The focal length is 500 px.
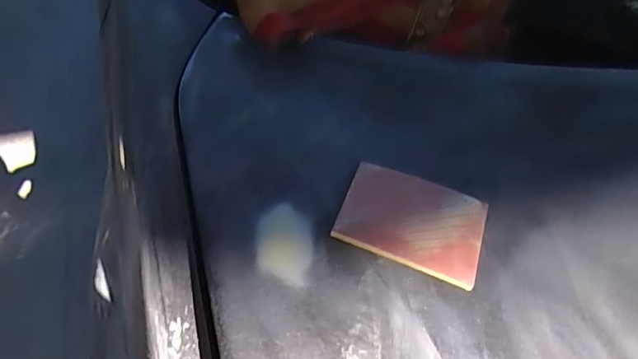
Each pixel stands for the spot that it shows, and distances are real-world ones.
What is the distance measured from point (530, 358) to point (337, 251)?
13.9 centimetres

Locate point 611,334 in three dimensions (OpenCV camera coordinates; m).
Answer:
(0.191, 0.102, 0.329)

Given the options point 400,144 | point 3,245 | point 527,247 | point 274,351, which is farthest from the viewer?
point 3,245

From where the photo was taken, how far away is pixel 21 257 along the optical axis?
4.663 ft

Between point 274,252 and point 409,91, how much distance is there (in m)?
0.195

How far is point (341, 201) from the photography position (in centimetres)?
36.7

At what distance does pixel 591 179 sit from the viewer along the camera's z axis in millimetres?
402

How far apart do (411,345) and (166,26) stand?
1.473 ft

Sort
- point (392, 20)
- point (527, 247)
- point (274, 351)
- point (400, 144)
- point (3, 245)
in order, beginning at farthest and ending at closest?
1. point (3, 245)
2. point (392, 20)
3. point (400, 144)
4. point (527, 247)
5. point (274, 351)

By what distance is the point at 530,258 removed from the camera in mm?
360

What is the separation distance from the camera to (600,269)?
356 millimetres

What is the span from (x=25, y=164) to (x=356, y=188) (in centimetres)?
167.1

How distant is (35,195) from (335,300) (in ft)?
5.158

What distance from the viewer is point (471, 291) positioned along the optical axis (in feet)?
1.110

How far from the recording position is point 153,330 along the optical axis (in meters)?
0.383

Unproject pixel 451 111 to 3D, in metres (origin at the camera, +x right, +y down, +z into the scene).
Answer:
(0.115, -0.059, 0.435)

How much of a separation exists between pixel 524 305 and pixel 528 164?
0.415ft

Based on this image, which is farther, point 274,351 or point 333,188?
point 333,188

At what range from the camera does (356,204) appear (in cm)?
36.6

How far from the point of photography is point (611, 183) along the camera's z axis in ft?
1.313

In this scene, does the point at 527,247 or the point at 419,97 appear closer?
the point at 527,247

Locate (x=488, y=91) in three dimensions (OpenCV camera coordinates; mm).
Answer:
(155, -80, 458)

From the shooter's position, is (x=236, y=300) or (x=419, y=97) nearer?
(x=236, y=300)
